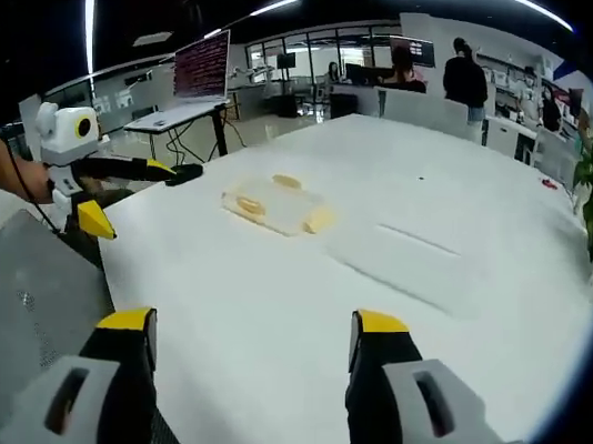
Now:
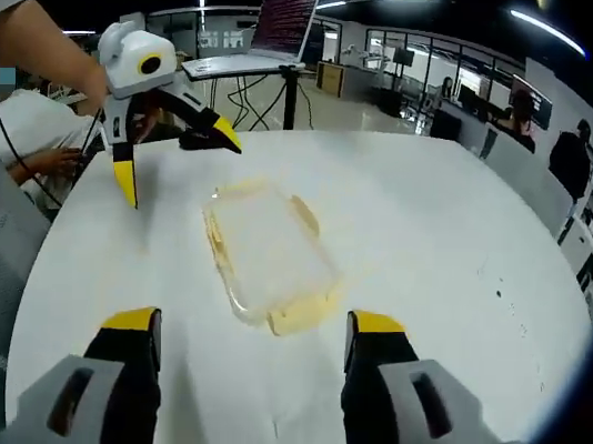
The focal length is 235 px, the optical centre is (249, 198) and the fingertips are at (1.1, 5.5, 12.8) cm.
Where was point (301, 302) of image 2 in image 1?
[315, 214]
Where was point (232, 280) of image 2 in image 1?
[271, 224]
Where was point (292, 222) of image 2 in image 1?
[281, 190]
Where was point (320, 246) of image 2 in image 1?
[305, 193]
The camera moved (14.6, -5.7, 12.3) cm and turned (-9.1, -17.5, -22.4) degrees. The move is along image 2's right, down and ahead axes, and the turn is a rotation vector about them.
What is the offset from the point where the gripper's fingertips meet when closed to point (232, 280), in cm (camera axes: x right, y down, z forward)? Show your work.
Same point in image 1: (271, 224)
Lens distortion: small
With the camera's turn undone = (271, 224) rotated by (9.1, 17.5, 22.4) degrees = (340, 209)
Shift in x = 340 - 232 = 108 px
Pixels from centre = 340 - 249 = 91 px
Depth = (focal length × move right - pixels from centre × move ahead) / shift = (235 × 14.6 - 91 × 12.3) / 108 = (3431 - 1119.3) / 108 = 2311.7 / 108 = 21.4 cm
Right of the camera ≈ -1.6 cm
Down from the camera ≈ 7.8 cm
Offset = (right, down, depth) - fingertips = (-1.6, 7.8, 21.4) - (1.1, 5.5, 12.8) = (-2.7, 2.3, 8.6) cm
Is that point where the fingertips would close? no
